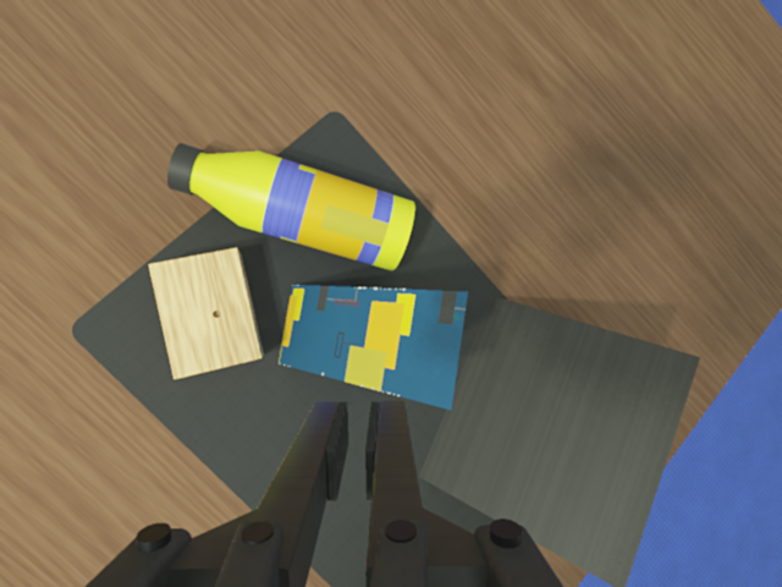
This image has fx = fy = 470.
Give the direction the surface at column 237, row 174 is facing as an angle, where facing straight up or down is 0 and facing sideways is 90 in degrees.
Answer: around 22°
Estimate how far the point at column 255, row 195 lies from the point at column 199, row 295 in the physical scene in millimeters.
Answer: around 71 mm
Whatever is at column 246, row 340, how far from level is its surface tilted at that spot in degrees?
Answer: around 0°
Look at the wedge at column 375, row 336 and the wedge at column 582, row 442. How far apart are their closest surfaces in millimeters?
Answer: around 50 mm
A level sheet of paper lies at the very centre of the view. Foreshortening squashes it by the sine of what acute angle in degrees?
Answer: around 77°
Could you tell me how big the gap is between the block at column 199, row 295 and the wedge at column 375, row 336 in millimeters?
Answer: around 11 mm
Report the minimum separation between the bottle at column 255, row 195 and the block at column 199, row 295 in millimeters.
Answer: around 16 mm
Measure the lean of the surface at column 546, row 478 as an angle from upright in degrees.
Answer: around 48°
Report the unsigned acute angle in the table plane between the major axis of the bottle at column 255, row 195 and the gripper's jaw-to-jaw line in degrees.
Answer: around 16°
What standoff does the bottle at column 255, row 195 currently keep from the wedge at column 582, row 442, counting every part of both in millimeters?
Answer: around 87 mm
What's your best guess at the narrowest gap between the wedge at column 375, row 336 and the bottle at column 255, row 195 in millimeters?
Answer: around 20 mm
